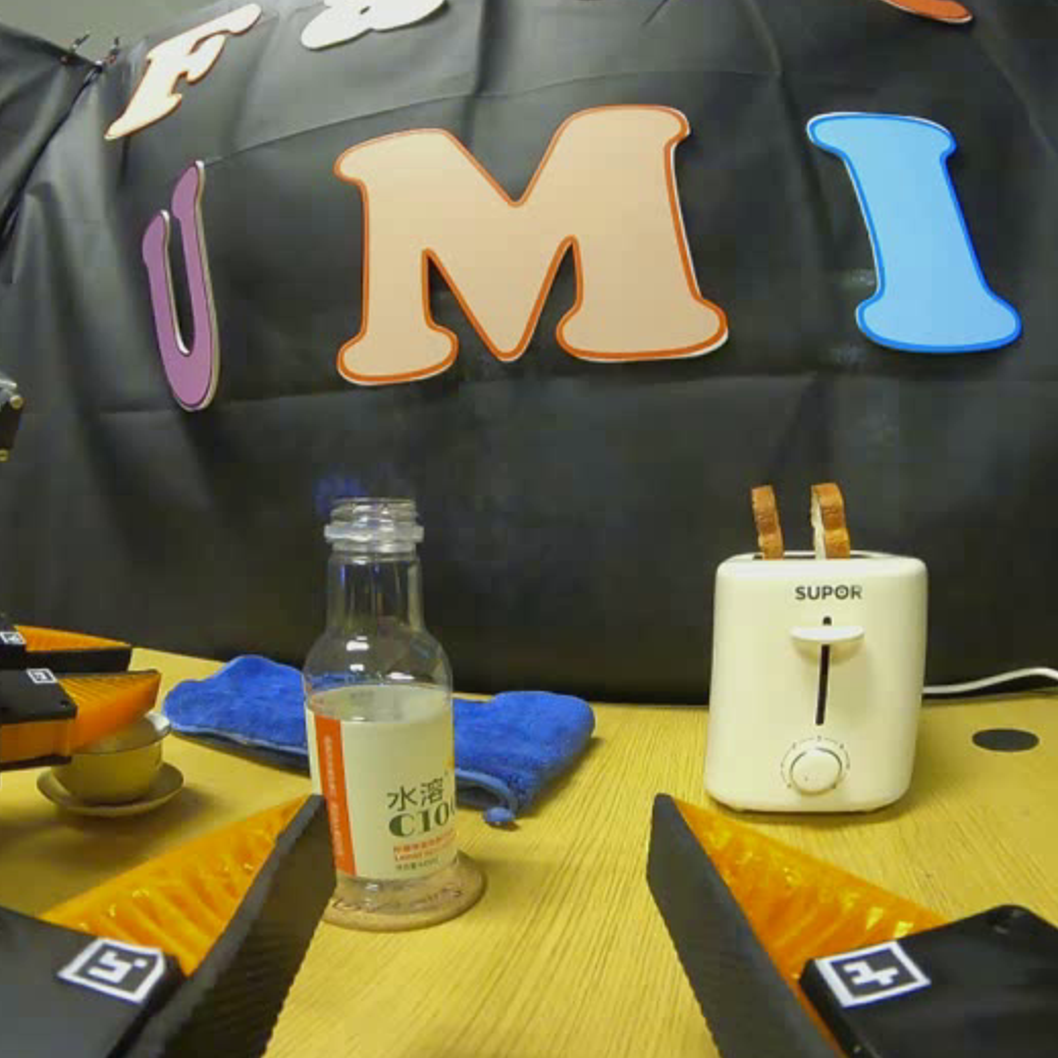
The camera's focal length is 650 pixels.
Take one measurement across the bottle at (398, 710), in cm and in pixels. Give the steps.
Physical size: about 6.4 cm
Opposite edges: (305, 719), (454, 705)
Apparent size = sqrt((454 - 305)^2 + (719 - 705)^2) = 150 px
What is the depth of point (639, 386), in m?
0.570
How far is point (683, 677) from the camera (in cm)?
60.4
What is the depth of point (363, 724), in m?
0.249
